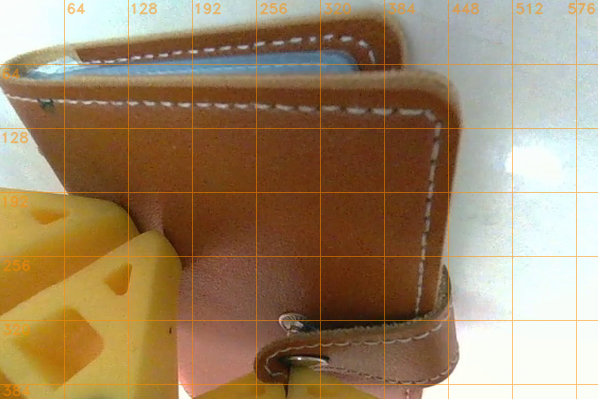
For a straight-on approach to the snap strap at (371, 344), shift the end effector one centimetre to the right and two centimetres up.
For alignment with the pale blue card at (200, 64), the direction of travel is left.
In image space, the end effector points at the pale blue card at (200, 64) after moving up.
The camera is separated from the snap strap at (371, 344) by eight centimetres.
